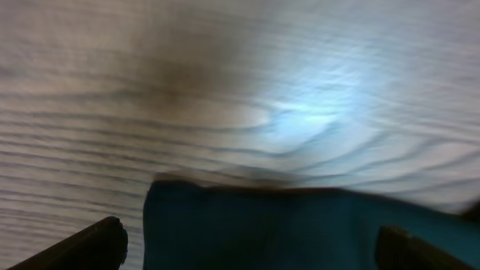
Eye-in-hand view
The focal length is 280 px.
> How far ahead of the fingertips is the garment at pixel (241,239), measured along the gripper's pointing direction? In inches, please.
2.0 in
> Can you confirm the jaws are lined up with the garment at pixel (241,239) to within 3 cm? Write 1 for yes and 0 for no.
0
